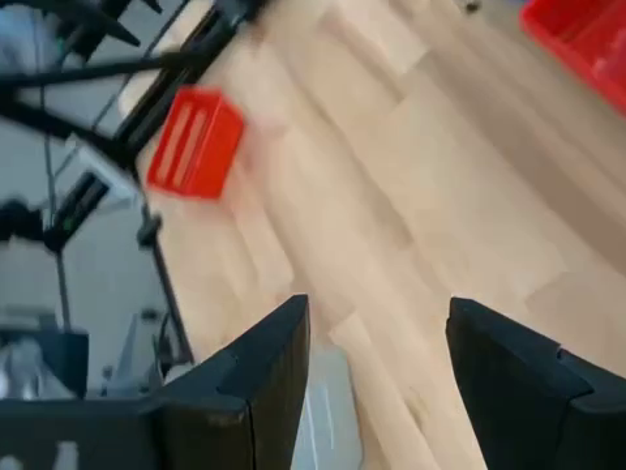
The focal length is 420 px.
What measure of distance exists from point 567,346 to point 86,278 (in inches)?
113.25

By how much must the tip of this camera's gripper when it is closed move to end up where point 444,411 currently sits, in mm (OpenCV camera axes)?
(96, 134, 250)

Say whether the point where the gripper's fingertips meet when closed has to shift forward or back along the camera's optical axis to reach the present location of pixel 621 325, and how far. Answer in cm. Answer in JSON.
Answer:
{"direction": "forward", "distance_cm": 18.6}

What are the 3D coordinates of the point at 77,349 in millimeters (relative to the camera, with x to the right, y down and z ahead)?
(-807, 394, 1506)

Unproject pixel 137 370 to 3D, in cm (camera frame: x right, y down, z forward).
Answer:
(-84.1, 65.2, 209.2)

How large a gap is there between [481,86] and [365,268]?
0.215m

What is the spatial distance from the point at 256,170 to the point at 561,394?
0.547m

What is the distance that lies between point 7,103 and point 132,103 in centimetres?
21.7

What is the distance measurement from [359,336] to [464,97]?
263 millimetres

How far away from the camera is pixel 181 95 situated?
640 millimetres

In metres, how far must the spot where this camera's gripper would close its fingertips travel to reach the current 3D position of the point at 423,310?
0.300

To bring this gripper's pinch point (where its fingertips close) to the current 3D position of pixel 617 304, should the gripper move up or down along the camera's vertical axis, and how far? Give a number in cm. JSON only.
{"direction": "down", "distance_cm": 3.3}

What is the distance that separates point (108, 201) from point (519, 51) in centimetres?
72.6

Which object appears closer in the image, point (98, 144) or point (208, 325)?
point (208, 325)

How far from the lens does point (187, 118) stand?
0.650 meters

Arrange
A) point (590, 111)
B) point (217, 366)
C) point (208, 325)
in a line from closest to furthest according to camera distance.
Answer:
point (217, 366) → point (590, 111) → point (208, 325)

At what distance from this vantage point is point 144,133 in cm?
76.7

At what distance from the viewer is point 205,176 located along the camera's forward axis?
1.916 feet

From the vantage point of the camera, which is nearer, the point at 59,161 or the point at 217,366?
the point at 217,366

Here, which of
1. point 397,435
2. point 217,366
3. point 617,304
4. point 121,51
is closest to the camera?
point 217,366

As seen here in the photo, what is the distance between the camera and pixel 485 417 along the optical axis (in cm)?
8.2

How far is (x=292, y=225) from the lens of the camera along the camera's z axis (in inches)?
20.37

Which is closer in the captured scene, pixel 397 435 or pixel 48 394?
pixel 397 435

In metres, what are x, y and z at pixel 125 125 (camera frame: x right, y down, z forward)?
(-0.338, -0.198, 0.793)

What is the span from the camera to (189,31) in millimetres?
756

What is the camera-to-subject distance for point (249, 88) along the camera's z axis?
2.083ft

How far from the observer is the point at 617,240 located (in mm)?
308
